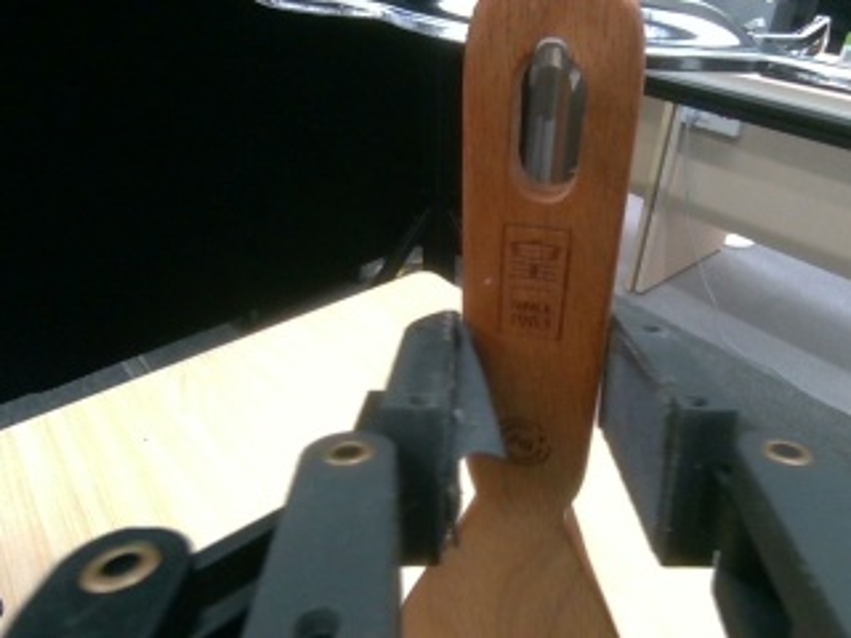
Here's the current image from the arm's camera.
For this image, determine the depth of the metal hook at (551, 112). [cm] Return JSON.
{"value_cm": 8.4}
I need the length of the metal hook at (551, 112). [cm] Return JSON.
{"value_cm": 2.1}
